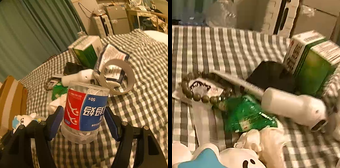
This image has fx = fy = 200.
how far away is the surface at column 207, row 121 from the camera in this shot
A: 36.6 centimetres B: 24.1 centimetres
B: 24.1 centimetres
From the surface at column 280, row 146, how far is the surface at column 243, row 12?
A: 183.4 centimetres B: 354.1 centimetres
A: 183.4 centimetres
Estimate the camera's range to the surface at column 249, row 55.
A: 13.7 centimetres B: 37.8 centimetres C: 8.3 centimetres D: 22.8 centimetres
B: 37.8 centimetres
Which sits in front relative to the camera, the surface at column 273, row 110 or the surface at column 280, row 146?
A: the surface at column 280, row 146 B: the surface at column 273, row 110
A: the surface at column 280, row 146
Going by depth from the camera, is the surface at column 303, row 63 the nearer one relative to the surface at column 277, row 161?
A: No B: Yes
A: No
Tell me the distance between the camera and the surface at column 243, row 12.
A: 186.1 centimetres B: 106.1 centimetres
A: 186.1 centimetres
How far is the surface at column 303, row 63 to the surface at column 207, row 121?
A: 11.7 centimetres B: 32.1 centimetres C: 16.3 centimetres D: 22.9 centimetres
C: 16.3 centimetres
